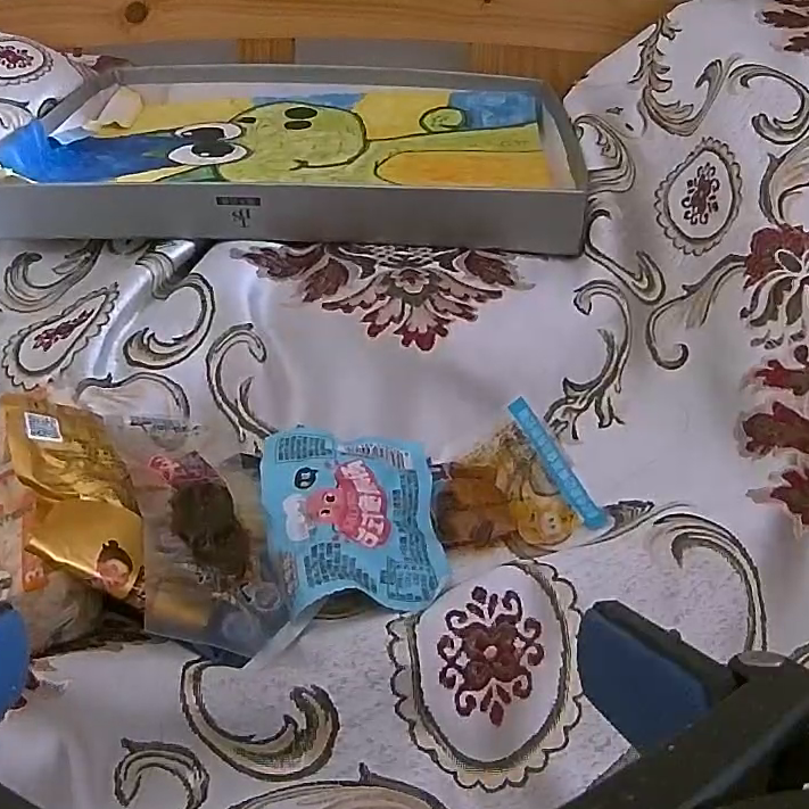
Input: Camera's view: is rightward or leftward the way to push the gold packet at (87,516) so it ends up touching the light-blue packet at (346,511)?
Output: rightward
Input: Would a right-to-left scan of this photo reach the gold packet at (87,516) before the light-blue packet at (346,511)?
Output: no
